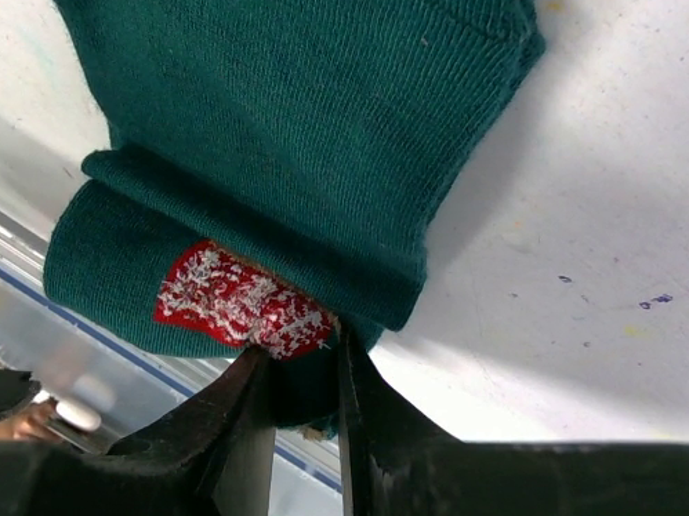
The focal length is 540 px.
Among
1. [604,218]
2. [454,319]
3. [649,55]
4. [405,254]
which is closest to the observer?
[649,55]

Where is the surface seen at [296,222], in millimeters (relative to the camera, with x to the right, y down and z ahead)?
(-11, -8, 121)

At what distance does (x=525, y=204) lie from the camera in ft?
0.314

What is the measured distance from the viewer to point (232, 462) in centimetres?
7.5

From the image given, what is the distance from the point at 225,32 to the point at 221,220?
0.045 metres

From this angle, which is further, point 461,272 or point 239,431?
point 461,272

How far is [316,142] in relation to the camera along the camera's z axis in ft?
0.322

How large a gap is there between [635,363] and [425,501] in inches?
3.96

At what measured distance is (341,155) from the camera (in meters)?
0.097

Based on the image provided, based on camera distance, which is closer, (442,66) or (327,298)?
(442,66)

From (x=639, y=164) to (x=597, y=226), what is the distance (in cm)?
1.5

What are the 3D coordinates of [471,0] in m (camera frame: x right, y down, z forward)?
(0.016, -0.032, 0.068)

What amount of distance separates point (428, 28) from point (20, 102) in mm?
129

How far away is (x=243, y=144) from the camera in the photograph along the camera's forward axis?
0.361 ft

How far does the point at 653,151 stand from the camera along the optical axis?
77 millimetres

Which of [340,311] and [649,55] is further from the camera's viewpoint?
[340,311]

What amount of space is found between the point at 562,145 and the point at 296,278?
62 mm

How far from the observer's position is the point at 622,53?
0.227 ft

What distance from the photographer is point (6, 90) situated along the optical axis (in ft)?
0.483

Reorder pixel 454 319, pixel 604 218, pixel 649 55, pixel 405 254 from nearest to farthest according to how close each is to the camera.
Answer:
pixel 649 55 → pixel 604 218 → pixel 405 254 → pixel 454 319

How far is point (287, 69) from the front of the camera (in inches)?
3.52

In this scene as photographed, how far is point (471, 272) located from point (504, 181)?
2.8 cm

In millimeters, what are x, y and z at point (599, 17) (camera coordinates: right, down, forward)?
(31, -29, 67)
